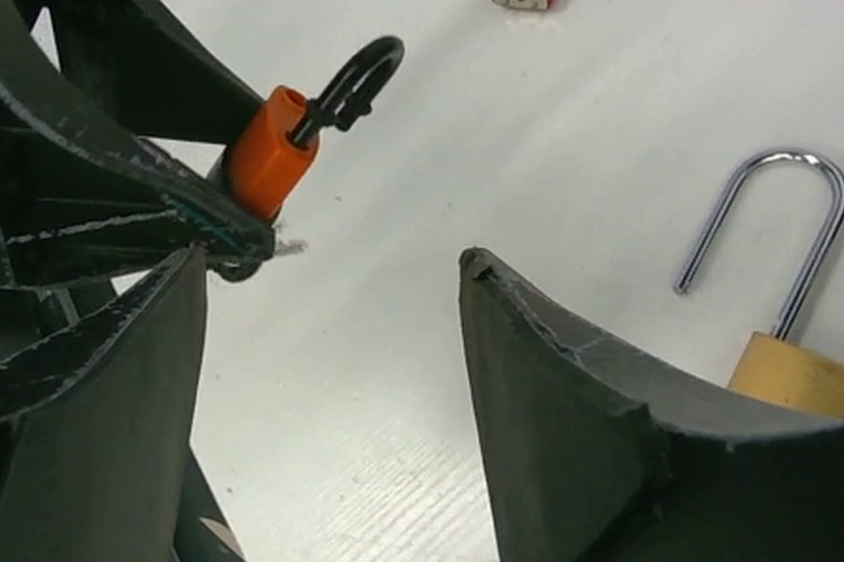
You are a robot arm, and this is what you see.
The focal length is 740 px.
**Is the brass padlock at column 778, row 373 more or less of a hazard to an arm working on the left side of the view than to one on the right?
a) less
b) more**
a

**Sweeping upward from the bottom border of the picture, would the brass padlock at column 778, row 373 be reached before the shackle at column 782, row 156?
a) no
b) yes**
b

